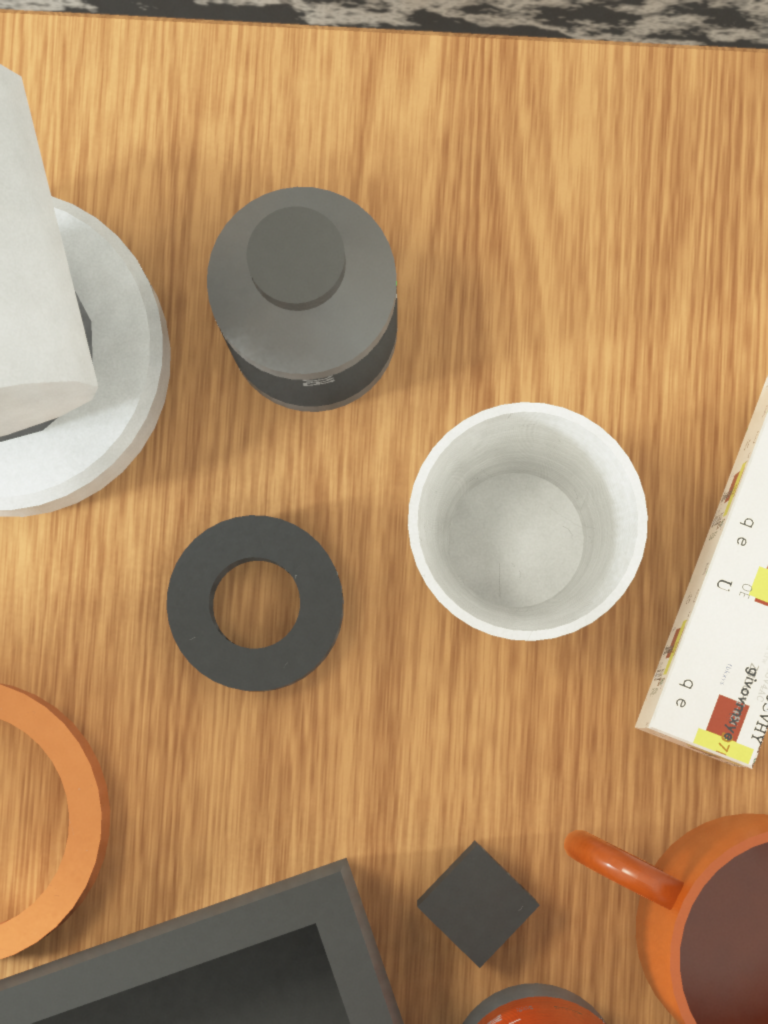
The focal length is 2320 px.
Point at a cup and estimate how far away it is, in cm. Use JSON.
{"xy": [527, 521], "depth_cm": 82.8}
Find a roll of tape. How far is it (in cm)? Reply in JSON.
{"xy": [204, 581], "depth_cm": 81.2}
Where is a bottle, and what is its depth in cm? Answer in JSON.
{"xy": [305, 297], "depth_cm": 70.5}
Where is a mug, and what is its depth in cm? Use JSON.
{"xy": [713, 921], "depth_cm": 81.4}
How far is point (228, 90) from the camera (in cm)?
84.7
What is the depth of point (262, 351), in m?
0.739
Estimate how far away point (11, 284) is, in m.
0.632
